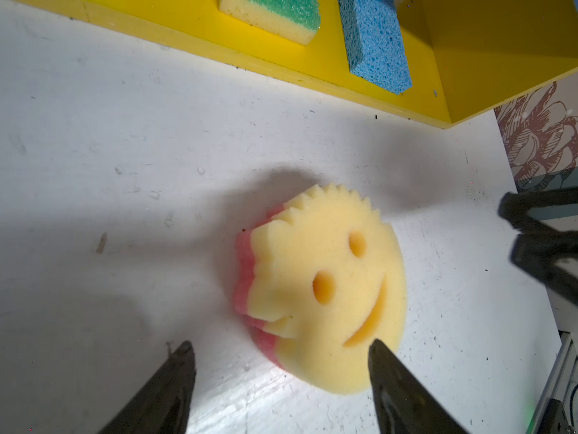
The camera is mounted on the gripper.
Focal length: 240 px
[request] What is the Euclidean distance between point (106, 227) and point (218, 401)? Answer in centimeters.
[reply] 9.4 cm
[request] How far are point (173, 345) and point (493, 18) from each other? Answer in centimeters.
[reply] 43.6 cm
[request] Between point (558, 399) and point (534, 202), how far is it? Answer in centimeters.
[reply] 41.5 cm
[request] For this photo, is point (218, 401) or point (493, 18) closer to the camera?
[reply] point (218, 401)
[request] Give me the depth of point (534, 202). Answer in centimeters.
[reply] 17.1 cm
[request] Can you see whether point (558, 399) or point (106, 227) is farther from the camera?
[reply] point (558, 399)
